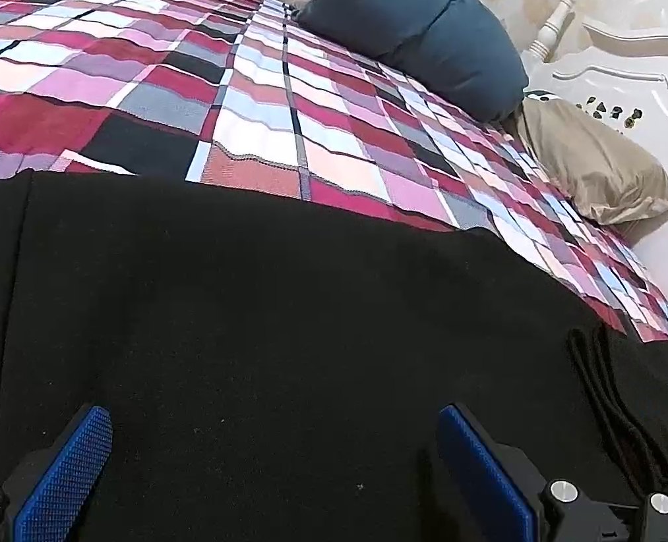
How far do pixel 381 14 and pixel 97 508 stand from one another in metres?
0.871

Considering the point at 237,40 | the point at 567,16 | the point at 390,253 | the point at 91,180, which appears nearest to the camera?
the point at 91,180

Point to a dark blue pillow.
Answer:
(421, 22)

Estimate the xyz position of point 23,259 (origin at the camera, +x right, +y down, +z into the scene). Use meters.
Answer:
(-0.102, -0.005, 0.105)

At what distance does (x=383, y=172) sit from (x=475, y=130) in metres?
0.498

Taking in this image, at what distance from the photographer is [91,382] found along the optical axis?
9.9 cm

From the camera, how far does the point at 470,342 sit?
193 mm

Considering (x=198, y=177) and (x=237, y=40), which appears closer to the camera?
(x=198, y=177)

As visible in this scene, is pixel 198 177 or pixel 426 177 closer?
pixel 198 177

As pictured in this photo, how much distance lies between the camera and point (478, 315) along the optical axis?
0.209 meters

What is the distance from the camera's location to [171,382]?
11.2 centimetres

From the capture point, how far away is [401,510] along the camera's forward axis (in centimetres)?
11.6

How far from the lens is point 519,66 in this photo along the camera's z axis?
31.64 inches

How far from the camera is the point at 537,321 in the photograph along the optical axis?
0.237 meters

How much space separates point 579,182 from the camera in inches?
27.25

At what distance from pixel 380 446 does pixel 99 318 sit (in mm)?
103

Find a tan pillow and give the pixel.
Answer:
[600,168]

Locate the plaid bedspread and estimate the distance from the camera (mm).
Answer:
[6, 69], 200 mm

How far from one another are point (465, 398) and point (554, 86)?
1431 mm

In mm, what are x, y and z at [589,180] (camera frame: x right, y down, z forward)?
(528, -188, 694)
